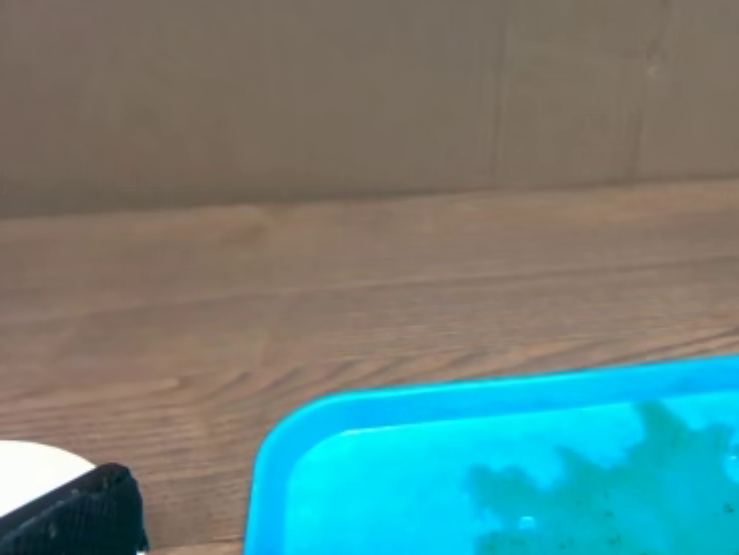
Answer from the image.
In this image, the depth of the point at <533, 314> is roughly 17.3 inches.
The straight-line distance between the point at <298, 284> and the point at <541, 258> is 7.4 inches.
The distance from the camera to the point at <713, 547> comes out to 10.5 inches.
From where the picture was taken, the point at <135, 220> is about 24.0 inches away.
